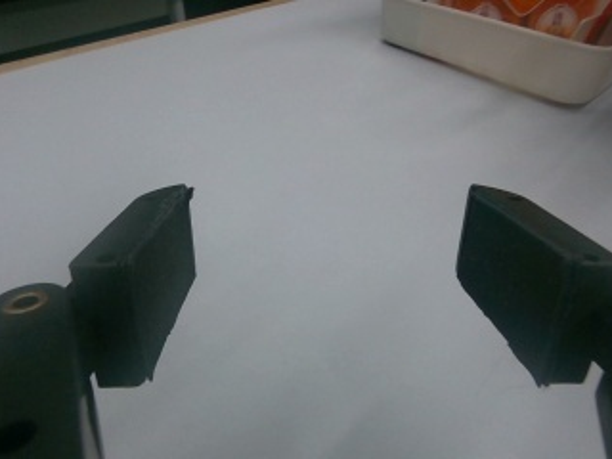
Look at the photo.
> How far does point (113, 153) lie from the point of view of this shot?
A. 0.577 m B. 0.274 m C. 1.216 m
B
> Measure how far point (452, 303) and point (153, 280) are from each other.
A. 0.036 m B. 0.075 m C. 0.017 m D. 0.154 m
D
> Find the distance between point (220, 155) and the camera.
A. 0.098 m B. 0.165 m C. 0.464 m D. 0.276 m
D
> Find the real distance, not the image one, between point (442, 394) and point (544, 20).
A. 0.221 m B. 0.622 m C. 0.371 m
C
